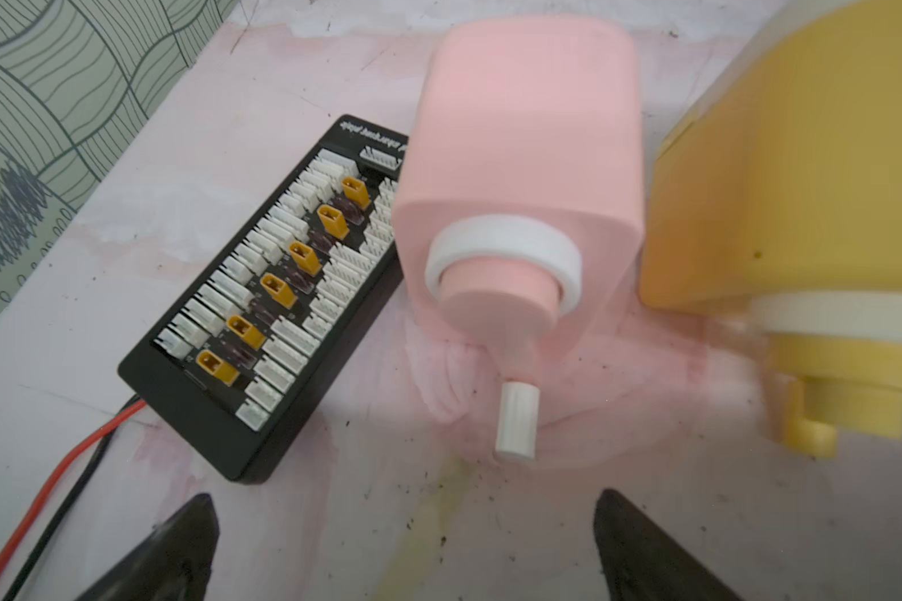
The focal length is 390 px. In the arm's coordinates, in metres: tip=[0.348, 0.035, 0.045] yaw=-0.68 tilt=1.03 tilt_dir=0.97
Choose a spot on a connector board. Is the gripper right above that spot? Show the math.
Connector board: pixel (246, 296)
Where the gripper would land: (420, 521)
Gap right in the image ≈ -0.062 m
Gap up in the image ≈ 0.071 m
Image right, in the arm's axes = (cos(yaw), sin(yaw)) = (cos(-0.68), sin(-0.68)) = (0.778, -0.629)
Image up, in the arm's axes = (-sin(yaw), cos(yaw)) = (0.629, 0.778)
Move = gap right · image right + gap up · image up = -0.062 · (0.778, -0.629) + 0.071 · (0.629, 0.778) = (-0.004, 0.094) m
New position = tip + move = (0.348, 0.035) + (-0.004, 0.094) = (0.344, 0.129) m
Distance to move = √((-0.004)² + 0.094²) = 0.094 m
Lined up (within 0.02 m)? 0.094 ≥ 0.02, so no
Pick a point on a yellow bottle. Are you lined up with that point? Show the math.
Yellow bottle: pixel (814, 202)
Where the gripper would land: (420, 521)
Gap right in the image ≈ 0.083 m
Gap up in the image ≈ 0.043 m
Image right, in the arm's axes = (cos(yaw), sin(yaw)) = (cos(-0.68), sin(-0.68)) = (0.778, -0.629)
Image up, in the arm's axes = (-sin(yaw), cos(yaw)) = (0.629, 0.778)
Move = gap right · image right + gap up · image up = 0.083 · (0.778, -0.629) + 0.043 · (0.629, 0.778) = (0.092, -0.019) m
New position = tip + move = (0.348, 0.035) + (0.092, -0.019) = (0.440, 0.016) m
Distance to move = √(0.092² + (-0.019)²) = 0.094 m
Lined up (within 0.02 m)? 0.094 ≥ 0.02, so no
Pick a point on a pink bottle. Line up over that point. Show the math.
Pink bottle: pixel (523, 159)
Where the gripper would land: (420, 521)
Gap right in the image ≈ 0.032 m
Gap up in the image ≈ 0.058 m
Image right, in the arm's axes = (cos(yaw), sin(yaw)) = (cos(-0.68), sin(-0.68)) = (0.778, -0.629)
Image up, in the arm's axes = (-sin(yaw), cos(yaw)) = (0.629, 0.778)
Move = gap right · image right + gap up · image up = 0.032 · (0.778, -0.629) + 0.058 · (0.629, 0.778) = (0.061, 0.025) m
New position = tip + move = (0.348, 0.035) + (0.061, 0.025) = (0.409, 0.060) m
Distance to move = √(0.061² + 0.025²) = 0.066 m
Already lined up (within 0.02 m)? 0.066 ≥ 0.02, so no
